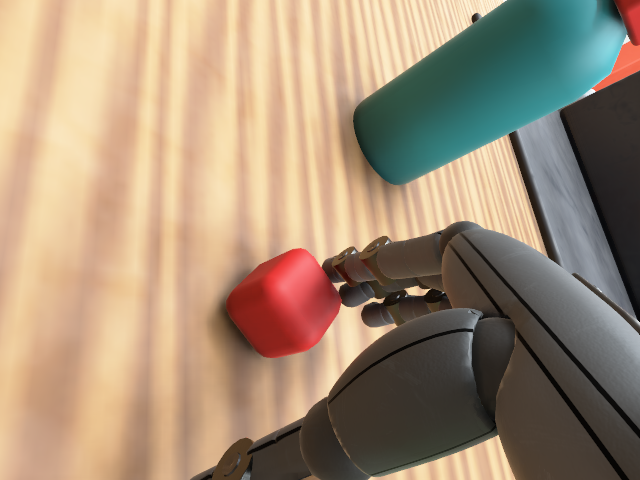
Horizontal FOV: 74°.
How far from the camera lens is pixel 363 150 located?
0.291m

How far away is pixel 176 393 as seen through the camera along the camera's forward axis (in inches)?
5.74

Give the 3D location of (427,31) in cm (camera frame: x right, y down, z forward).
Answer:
(12.6, -24.5, 49.5)

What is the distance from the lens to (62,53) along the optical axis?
0.516 feet

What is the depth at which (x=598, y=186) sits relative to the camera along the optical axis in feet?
2.814

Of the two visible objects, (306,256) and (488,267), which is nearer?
(488,267)

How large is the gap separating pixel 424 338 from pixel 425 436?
1.7cm

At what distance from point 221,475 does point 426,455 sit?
0.053 meters

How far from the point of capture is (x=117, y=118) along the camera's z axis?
6.48 inches

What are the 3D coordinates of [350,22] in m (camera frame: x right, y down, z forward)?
(0.025, -0.180, 0.349)

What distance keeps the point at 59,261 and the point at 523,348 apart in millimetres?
133

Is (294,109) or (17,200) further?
(294,109)

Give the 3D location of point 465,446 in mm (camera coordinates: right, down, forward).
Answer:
(27, 38, 77)

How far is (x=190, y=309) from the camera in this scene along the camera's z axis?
6.30 inches

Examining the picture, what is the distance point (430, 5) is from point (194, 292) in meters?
0.532

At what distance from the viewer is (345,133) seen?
0.285m

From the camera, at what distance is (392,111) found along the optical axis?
0.272 metres

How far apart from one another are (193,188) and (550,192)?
0.586m

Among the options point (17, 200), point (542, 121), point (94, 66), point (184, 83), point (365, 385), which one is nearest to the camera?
point (365, 385)

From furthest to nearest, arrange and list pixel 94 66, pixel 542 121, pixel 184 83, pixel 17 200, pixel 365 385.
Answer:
pixel 542 121
pixel 184 83
pixel 94 66
pixel 17 200
pixel 365 385

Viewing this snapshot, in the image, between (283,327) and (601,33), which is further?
(601,33)

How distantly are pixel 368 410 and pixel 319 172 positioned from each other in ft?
0.601

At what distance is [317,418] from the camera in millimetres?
92
